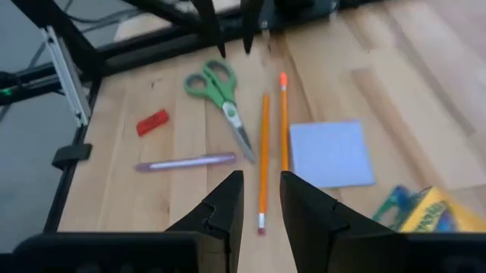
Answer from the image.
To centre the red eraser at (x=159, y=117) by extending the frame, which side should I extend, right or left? left
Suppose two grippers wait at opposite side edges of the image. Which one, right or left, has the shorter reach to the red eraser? left
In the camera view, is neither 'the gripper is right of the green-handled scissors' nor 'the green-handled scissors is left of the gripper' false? yes
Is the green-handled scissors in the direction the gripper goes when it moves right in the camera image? no
